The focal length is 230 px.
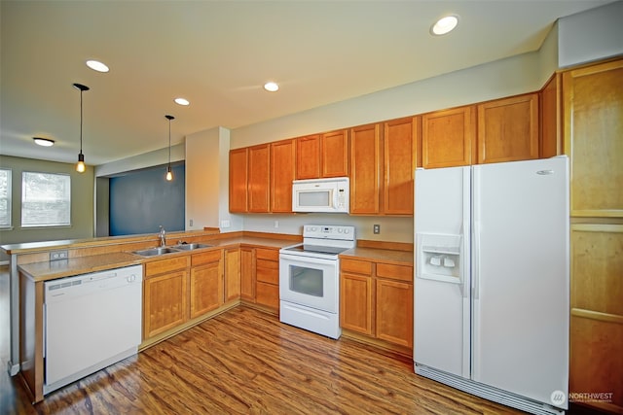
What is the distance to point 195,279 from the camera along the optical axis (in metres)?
2.87

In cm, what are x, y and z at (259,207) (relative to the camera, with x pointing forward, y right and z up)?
(369, -82, 0)

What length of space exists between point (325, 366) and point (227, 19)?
117 inches

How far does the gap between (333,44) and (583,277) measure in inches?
102

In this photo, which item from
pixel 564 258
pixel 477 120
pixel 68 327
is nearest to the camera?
pixel 564 258

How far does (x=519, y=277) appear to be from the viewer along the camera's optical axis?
1688 millimetres

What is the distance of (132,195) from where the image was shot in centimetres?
708

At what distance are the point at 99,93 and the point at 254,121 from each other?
74.1 inches

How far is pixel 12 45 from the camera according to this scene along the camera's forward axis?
1.92m

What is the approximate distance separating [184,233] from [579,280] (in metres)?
4.16

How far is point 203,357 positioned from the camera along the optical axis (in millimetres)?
2285

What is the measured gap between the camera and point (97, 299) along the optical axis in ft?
6.64

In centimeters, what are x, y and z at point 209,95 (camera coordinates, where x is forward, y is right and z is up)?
(288, -125, 138)

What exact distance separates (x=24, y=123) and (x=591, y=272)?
7.07m

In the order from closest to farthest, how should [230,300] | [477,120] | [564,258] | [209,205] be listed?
[564,258] → [477,120] → [230,300] → [209,205]

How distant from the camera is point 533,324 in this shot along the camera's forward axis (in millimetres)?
1646

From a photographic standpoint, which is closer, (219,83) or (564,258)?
(564,258)

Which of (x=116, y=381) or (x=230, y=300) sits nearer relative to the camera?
(x=116, y=381)

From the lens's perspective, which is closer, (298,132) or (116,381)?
(116,381)

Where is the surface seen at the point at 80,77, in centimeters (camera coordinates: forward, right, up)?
(242, -239, 135)

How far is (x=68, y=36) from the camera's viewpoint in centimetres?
184

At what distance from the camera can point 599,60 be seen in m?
1.64

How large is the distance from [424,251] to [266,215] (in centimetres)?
265
